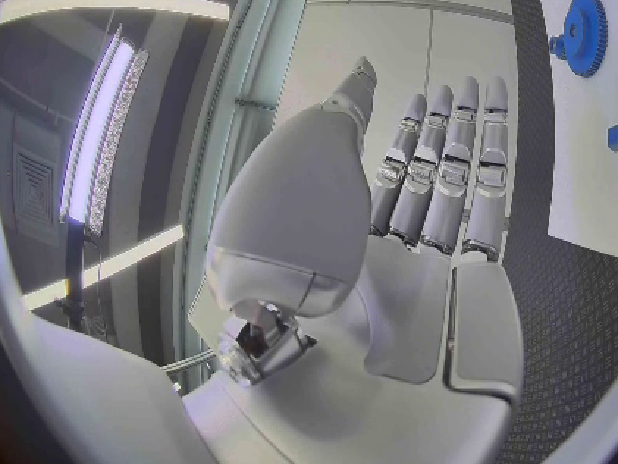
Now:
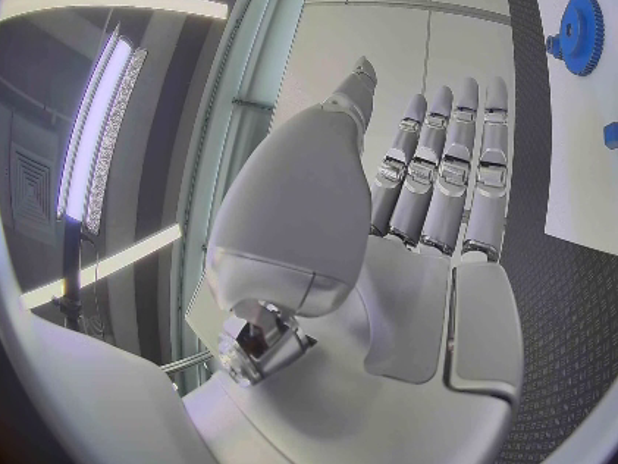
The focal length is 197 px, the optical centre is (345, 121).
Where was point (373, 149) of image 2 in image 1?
[373, 148]
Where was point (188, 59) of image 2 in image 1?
[190, 60]
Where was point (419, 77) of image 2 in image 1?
[420, 76]
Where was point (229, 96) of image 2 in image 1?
[232, 96]
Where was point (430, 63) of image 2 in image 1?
[432, 63]
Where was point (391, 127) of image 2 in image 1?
[391, 126]
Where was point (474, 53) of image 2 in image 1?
[476, 52]
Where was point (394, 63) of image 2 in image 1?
[395, 63]
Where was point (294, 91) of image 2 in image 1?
[296, 91]
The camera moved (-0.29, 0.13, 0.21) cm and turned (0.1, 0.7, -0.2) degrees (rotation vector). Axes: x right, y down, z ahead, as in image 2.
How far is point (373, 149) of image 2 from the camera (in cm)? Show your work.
In image 1: (373, 148)
Lens distortion: small
Corrected for the turn = (373, 148) rotated by (-0.1, -0.7, 0.2) degrees = (370, 148)
Shift in x = 370 - 373 = -3 px, too small to triangulate
Depth ≈ 89.0 cm
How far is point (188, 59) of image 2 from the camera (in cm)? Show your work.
In image 1: (190, 60)
Lens distortion: too large to triangulate
Depth ≈ 133.5 cm
